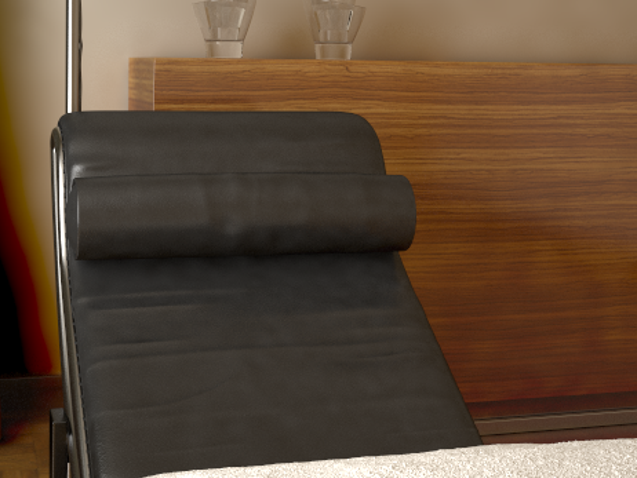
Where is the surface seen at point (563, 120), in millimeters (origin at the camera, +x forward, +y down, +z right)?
(2921, -286, 590)

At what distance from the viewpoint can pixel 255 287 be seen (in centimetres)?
198

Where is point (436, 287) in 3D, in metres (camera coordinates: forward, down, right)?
(2.89, 0.11, 0.28)

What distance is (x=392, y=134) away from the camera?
280cm

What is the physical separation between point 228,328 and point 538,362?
1291 millimetres

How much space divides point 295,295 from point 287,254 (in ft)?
0.24

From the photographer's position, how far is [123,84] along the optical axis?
3049 millimetres

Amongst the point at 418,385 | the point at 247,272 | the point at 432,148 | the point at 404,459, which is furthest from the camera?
the point at 432,148

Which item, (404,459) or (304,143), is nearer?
(404,459)

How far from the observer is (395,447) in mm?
1765

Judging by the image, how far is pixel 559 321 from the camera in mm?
2992

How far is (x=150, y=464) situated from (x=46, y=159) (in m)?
1.52

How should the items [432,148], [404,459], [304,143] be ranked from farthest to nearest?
[432,148] > [304,143] > [404,459]

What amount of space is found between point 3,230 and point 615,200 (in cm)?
151

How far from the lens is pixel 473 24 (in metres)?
3.29

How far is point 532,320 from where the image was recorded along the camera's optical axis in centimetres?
297

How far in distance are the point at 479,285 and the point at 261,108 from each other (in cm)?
68

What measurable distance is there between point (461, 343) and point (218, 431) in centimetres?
128

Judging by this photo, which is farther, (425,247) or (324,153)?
(425,247)

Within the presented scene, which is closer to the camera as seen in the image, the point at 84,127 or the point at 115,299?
the point at 115,299

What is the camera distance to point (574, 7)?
3.37 meters

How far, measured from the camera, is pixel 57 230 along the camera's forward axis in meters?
2.13

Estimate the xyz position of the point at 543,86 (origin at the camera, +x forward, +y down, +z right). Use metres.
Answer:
(2.89, -0.37, 0.54)
